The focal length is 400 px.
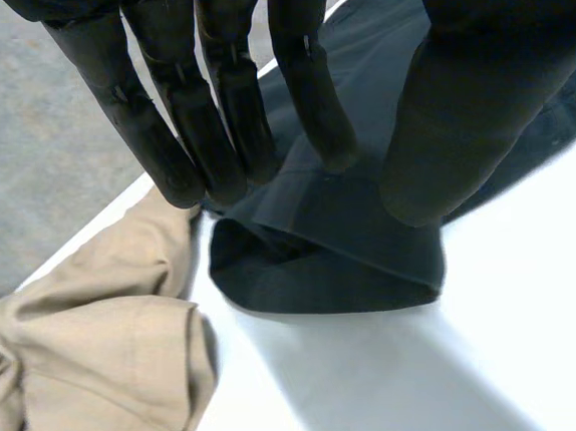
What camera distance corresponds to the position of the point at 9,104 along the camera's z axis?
0.548 meters

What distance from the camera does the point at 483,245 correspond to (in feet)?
1.000

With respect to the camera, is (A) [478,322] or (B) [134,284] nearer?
(A) [478,322]

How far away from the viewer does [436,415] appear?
250 mm

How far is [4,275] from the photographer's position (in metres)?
0.620

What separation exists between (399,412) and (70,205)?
581 millimetres

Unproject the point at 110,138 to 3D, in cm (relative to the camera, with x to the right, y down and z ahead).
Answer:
(-28.1, -12.2, 62.3)

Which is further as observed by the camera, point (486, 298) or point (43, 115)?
point (43, 115)

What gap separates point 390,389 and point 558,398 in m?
0.098

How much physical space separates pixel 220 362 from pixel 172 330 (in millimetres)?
57

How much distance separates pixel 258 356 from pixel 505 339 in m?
0.183

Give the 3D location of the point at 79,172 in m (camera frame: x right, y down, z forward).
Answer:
(-0.329, -0.068, 0.619)

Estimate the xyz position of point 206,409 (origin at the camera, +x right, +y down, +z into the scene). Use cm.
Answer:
(-6.5, 15.4, 31.0)

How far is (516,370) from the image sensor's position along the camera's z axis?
248mm

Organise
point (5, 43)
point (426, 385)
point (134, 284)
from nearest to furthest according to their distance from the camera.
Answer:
point (426, 385)
point (134, 284)
point (5, 43)

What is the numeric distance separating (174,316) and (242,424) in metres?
0.096

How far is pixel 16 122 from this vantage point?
0.558 metres

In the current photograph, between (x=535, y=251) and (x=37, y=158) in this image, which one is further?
(x=37, y=158)

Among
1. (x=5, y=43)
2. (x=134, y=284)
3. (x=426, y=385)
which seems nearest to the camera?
(x=426, y=385)

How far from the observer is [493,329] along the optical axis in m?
0.267

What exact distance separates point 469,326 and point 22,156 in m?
0.622

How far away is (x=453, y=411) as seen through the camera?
0.249 m

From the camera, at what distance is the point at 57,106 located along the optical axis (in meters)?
0.575
